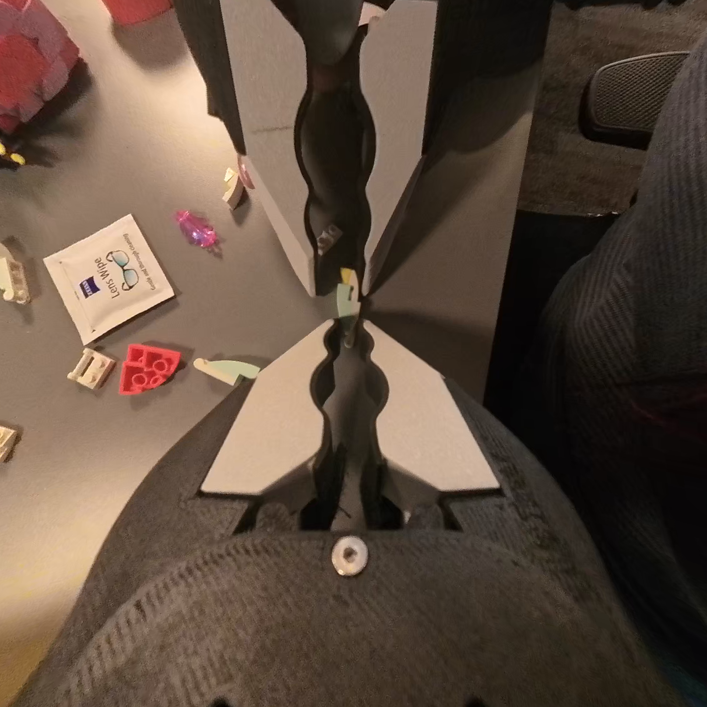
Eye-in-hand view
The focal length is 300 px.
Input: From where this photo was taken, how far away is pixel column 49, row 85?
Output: Approximately 0.162 m.
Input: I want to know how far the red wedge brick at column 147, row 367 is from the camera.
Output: Approximately 0.145 m.
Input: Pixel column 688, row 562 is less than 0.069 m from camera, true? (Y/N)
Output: N.
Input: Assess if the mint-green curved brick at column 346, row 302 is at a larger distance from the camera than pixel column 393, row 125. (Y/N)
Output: Y.
